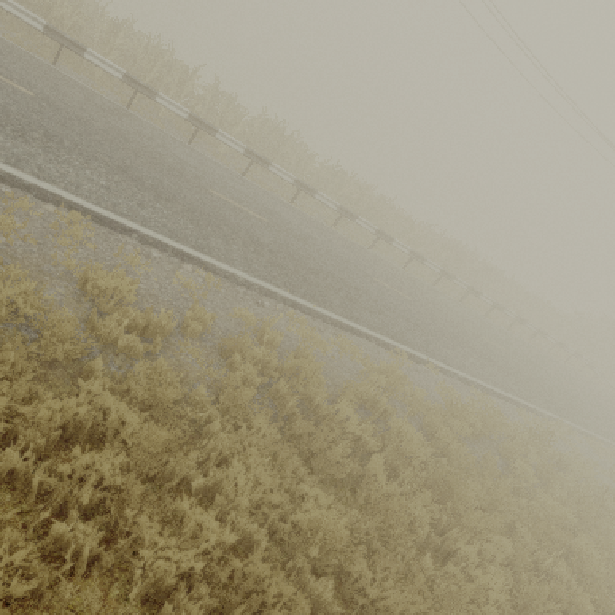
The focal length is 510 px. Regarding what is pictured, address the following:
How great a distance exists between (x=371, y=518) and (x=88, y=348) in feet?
12.9

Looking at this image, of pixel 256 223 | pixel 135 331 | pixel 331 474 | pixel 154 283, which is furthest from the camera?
pixel 256 223

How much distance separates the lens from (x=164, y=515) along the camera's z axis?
15.8 feet

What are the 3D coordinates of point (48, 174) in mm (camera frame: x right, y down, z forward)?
(-4184, -2165, 8291)

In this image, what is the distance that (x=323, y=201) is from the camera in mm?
18051

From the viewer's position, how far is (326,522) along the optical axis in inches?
210

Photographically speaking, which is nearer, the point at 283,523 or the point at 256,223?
the point at 283,523

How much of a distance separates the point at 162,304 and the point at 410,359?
22.8 feet

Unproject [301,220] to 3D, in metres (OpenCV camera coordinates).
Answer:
(-0.19, -2.80, 16.23)

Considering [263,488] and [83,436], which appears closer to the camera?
[83,436]

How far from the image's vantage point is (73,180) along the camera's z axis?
28.4 feet

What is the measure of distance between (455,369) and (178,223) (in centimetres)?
832

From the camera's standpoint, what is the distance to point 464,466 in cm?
890

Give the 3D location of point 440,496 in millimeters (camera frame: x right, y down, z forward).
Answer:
(2148, 3031, 8143)

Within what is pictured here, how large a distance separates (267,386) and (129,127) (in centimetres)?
850

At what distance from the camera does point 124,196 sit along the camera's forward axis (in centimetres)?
936

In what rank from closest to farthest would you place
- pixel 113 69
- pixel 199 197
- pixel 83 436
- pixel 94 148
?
pixel 83 436 < pixel 94 148 < pixel 199 197 < pixel 113 69

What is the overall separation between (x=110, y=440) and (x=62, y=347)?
121 cm

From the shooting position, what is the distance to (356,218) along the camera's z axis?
62.2ft

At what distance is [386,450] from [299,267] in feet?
18.3

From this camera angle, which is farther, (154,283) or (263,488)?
(154,283)
